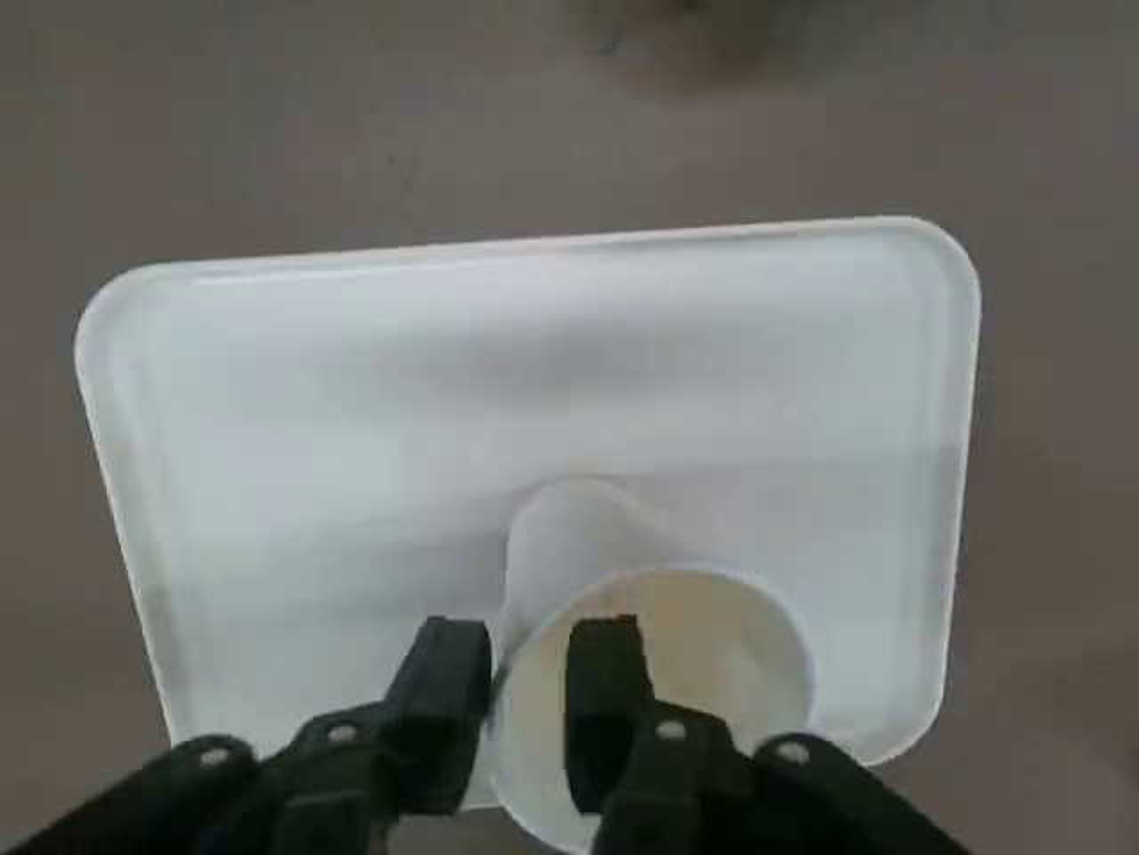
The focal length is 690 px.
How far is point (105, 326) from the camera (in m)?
0.228
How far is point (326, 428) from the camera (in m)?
0.242
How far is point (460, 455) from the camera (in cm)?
24.7
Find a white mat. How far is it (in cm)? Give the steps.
Pixel: (323, 447)
Endpoints: (107, 490), (961, 490)
Size in the image = 961 - 107 = 854 px
Physical size ~ 31.4 cm
Distance from the camera = focal length * physical size / size in the image = 690 * 31.4 / 854 = 25.4 cm
